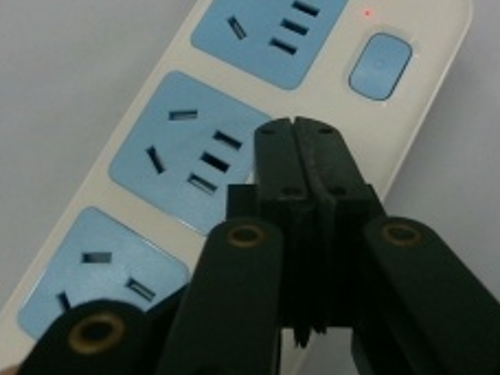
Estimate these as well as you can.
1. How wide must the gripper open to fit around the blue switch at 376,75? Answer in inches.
0.4 in.
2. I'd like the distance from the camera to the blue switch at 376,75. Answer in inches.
4.8 in.
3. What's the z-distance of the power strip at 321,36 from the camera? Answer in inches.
5.0 in.
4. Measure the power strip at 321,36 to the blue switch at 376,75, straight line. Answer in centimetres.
1.8 cm.
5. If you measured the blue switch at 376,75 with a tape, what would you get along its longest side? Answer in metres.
0.017 m.
